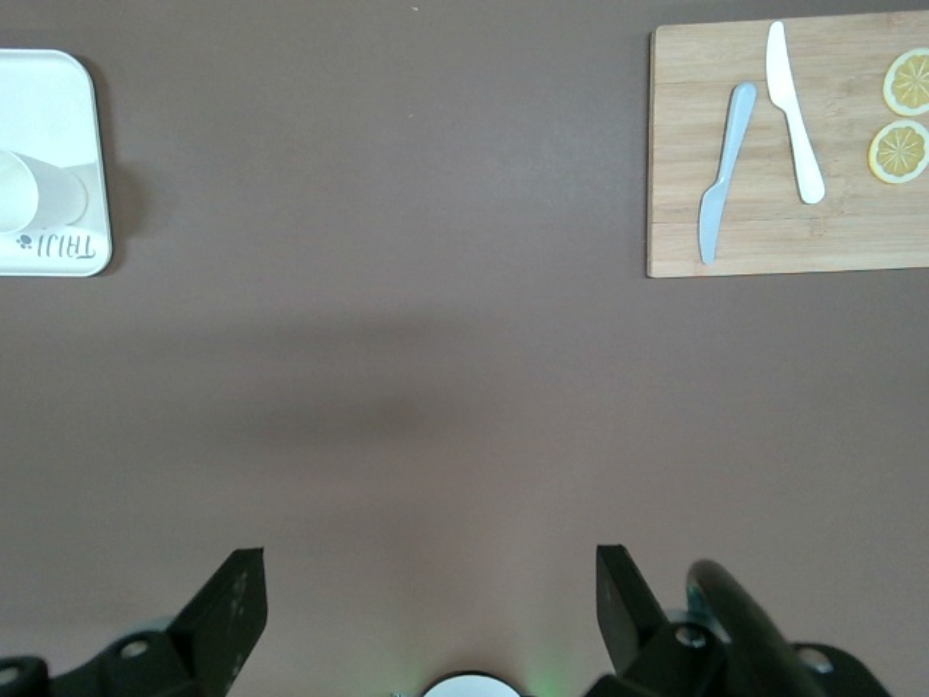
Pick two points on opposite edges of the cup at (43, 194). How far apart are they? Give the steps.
Actual size ≈ 6.1 cm
Edges: (43, 161), (43, 227)
Size in the image = 227 − 161 = 66 px
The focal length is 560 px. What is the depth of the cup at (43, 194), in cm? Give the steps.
Distance = focal length × actual size ÷ size in the image = 560 × 6.1 ÷ 66 = 51.8 cm
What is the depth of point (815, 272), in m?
0.58
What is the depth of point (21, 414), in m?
0.63
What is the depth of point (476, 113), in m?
0.56
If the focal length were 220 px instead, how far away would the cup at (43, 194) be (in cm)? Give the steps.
Distance = focal length × actual size ÷ size in the image = 220 × 6.1 ÷ 66 = 20.3 cm
